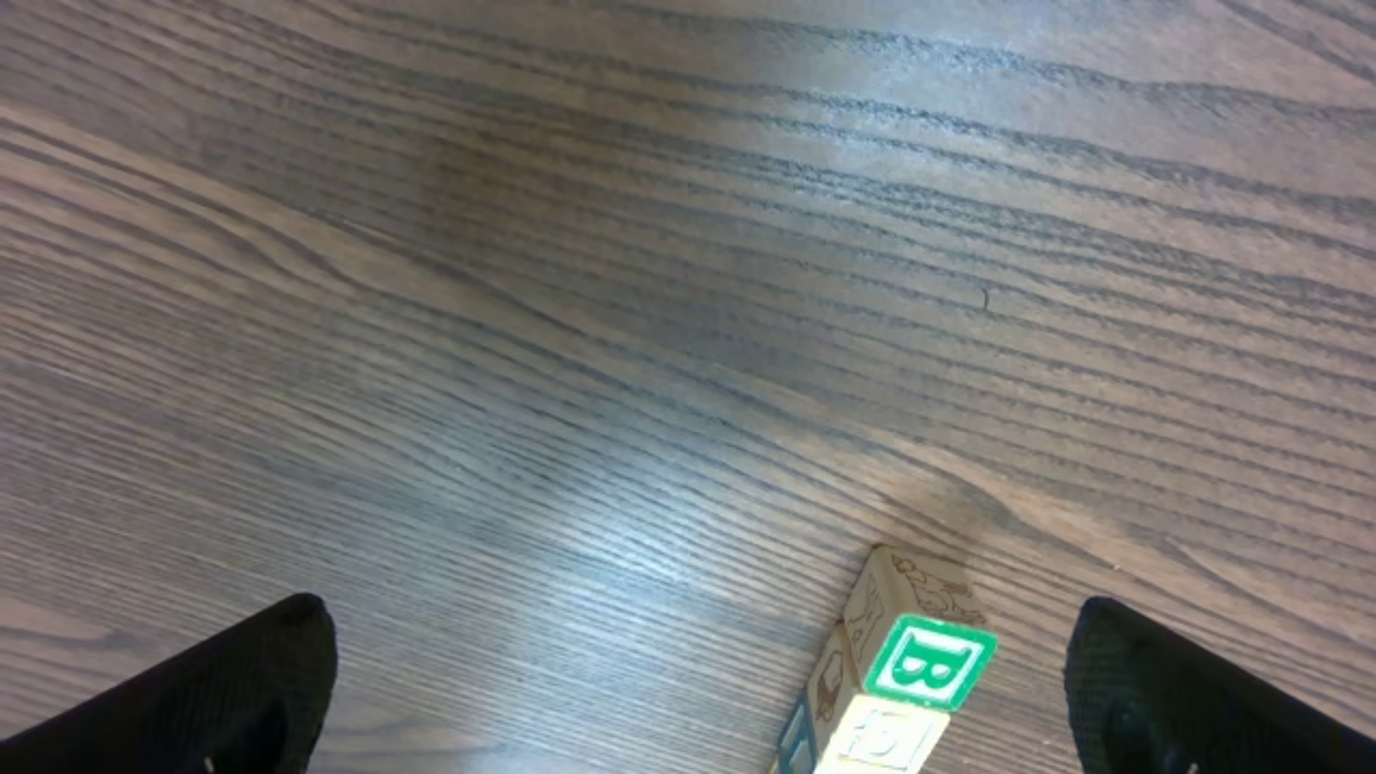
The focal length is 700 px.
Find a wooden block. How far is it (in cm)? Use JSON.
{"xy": [914, 613], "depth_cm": 18.5}
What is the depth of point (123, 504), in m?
0.210
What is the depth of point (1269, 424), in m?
0.193
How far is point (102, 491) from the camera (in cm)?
20.8
